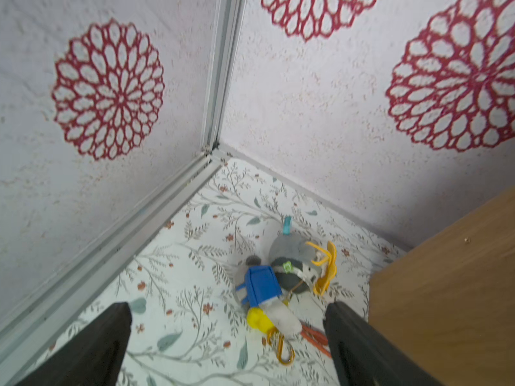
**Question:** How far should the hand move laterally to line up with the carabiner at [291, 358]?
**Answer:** 0.073 metres to the right

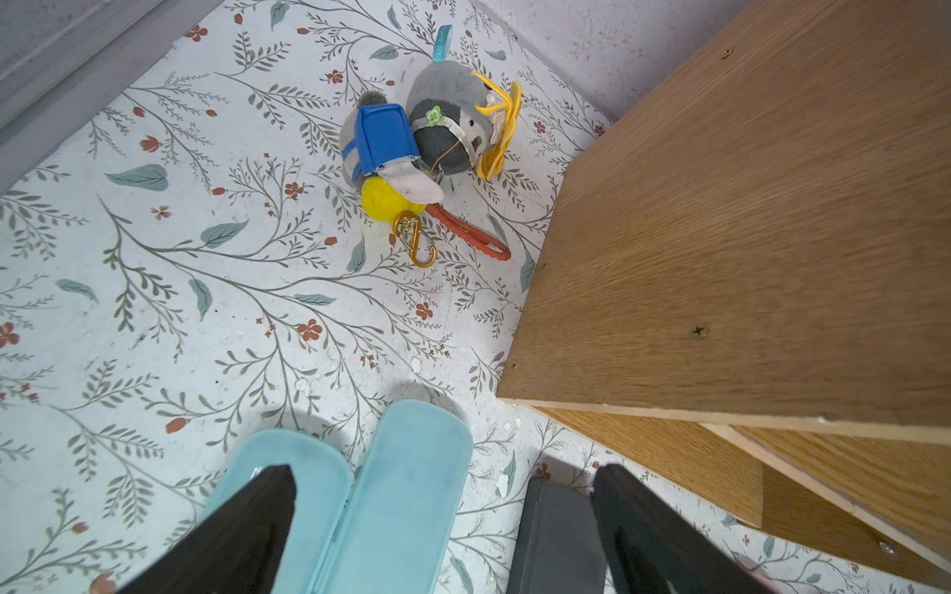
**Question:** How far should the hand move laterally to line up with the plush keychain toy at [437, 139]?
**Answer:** 0.012 metres to the left

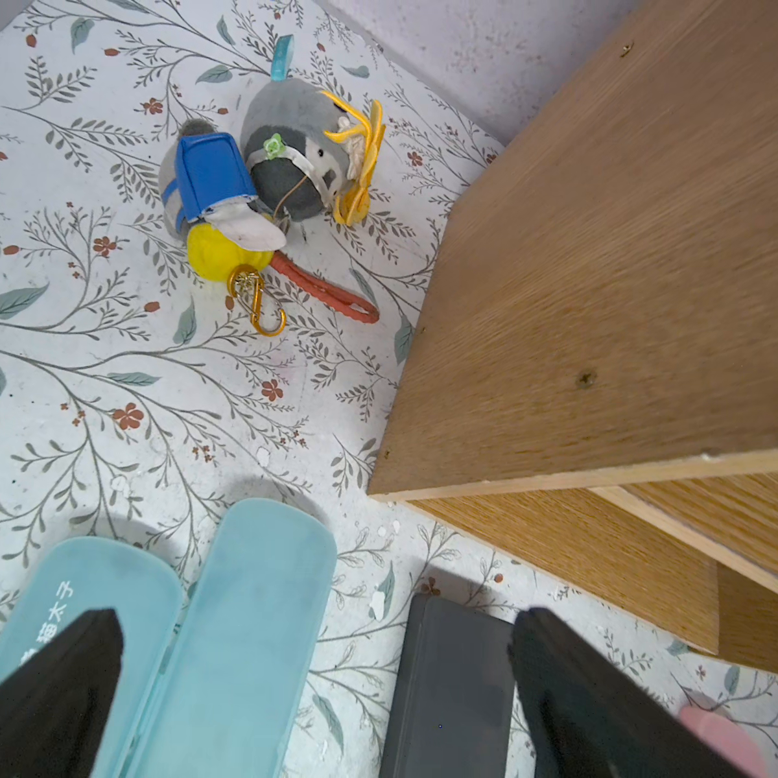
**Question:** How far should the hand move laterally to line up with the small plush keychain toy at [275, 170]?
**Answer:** 0.033 metres to the left

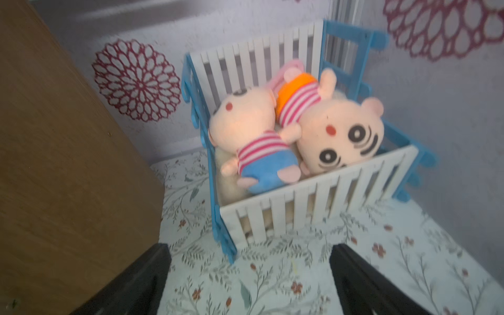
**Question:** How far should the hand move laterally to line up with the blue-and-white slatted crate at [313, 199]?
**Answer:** 0.090 metres to the right

